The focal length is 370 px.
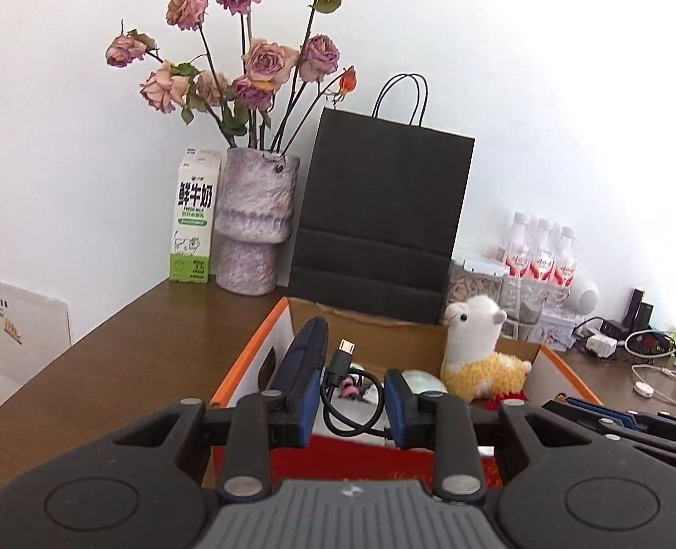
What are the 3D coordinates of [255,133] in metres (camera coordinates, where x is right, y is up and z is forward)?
(-0.130, 0.222, 0.546)

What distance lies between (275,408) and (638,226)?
0.96 meters

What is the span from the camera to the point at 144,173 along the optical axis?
2.220 ft

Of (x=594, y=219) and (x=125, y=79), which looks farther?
(x=594, y=219)

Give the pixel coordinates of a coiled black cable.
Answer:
[344, 391]

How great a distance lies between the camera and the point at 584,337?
0.67 metres

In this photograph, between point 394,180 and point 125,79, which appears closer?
point 394,180

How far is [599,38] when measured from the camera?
1.887ft

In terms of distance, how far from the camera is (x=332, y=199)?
0.58m

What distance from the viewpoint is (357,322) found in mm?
426

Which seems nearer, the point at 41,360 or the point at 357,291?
the point at 357,291

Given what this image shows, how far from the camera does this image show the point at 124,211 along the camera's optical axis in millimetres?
695

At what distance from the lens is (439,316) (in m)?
0.63

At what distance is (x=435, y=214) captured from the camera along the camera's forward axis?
0.58 m

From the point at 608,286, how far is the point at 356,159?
66.7 centimetres

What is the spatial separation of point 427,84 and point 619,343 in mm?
699

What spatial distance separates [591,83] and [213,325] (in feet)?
2.94

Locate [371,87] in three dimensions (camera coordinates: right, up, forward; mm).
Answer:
(60, 352, 635)
